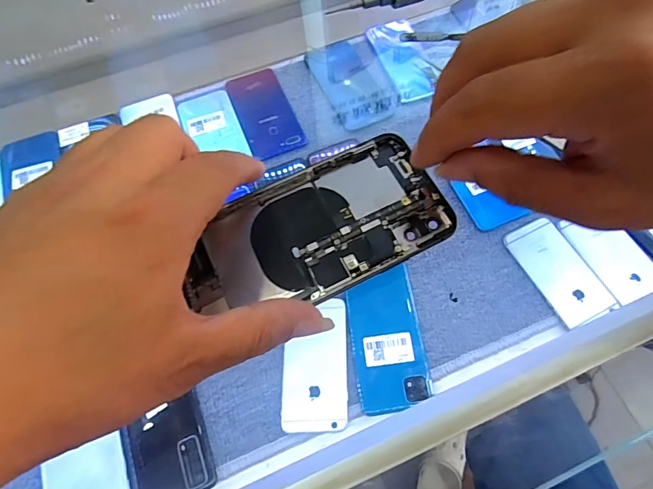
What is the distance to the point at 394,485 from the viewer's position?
36.04 inches

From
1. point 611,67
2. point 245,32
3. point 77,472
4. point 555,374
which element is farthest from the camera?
point 245,32

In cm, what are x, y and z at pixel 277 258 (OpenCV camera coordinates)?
(-2.4, 0.7, 22.1)

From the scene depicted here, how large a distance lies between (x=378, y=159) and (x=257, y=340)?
4.69 inches

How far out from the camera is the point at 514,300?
47.7 centimetres

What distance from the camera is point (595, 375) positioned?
39.62 inches

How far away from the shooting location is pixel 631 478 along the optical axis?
3.109 ft

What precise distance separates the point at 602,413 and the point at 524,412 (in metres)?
0.623

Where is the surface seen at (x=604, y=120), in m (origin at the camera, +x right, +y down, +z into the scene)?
(0.087, -0.039, 0.129)

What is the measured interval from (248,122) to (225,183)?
0.442 m

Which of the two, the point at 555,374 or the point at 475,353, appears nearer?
the point at 555,374

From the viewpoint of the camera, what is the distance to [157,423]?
17.61 inches

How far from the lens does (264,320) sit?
0.180 m

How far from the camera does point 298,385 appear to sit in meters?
0.452

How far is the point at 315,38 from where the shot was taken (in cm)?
75.4

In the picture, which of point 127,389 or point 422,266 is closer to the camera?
point 127,389

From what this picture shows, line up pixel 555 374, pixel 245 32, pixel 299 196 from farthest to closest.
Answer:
pixel 245 32 > pixel 299 196 > pixel 555 374

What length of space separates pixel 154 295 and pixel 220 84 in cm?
56.1

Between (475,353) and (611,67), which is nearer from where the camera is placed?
(611,67)

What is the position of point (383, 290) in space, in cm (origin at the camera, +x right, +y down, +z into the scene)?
(6.5, 5.3, 49.3)

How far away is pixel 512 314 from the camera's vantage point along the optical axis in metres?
0.471

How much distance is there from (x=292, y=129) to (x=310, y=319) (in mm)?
449

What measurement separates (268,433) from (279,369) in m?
0.062
